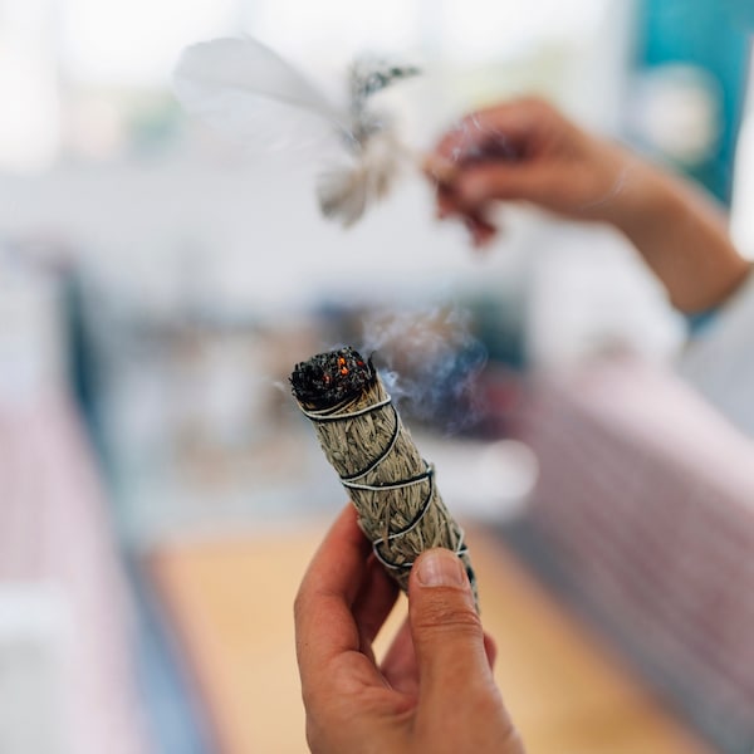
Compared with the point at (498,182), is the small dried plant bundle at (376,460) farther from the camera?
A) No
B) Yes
A
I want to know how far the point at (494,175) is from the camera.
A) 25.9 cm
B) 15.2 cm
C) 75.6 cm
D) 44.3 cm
C
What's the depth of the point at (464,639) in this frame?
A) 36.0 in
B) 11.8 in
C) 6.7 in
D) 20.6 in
D
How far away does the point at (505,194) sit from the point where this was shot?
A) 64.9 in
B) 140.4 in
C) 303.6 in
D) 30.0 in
D
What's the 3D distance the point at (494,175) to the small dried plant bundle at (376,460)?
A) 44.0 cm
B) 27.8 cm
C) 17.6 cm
B
